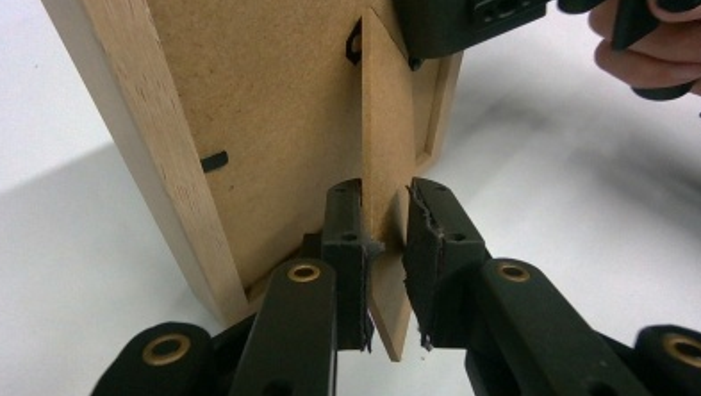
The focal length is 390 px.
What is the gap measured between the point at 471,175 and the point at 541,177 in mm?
40

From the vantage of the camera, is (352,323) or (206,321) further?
(206,321)

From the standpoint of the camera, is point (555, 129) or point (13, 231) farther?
point (555, 129)

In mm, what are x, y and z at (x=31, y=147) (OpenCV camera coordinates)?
(-132, -21, 158)

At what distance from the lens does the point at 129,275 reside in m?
0.137

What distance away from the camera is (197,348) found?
0.177ft

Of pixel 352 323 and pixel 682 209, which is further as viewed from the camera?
pixel 682 209

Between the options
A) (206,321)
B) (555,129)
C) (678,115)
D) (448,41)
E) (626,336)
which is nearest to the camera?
(448,41)

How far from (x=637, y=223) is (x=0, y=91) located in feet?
1.018

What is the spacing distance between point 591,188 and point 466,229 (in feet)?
0.548

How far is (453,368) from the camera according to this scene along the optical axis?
140mm

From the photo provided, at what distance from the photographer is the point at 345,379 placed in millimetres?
132

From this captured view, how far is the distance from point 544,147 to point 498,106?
0.036m

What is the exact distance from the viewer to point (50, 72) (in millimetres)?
181

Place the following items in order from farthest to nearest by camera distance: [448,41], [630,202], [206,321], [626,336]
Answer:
[630,202] → [626,336] → [206,321] → [448,41]

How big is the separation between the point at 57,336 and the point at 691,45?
0.801ft

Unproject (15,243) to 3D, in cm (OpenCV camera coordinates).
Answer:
(-11.9, 1.6, 13.6)

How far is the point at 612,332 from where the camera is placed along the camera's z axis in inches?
6.33

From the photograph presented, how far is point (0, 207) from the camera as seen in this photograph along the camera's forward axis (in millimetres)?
142

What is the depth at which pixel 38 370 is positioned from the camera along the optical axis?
0.117 m

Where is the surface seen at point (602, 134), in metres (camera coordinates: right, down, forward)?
(0.153, -0.038, 0.234)

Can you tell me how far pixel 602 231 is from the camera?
191 millimetres

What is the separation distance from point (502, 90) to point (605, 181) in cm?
7.9
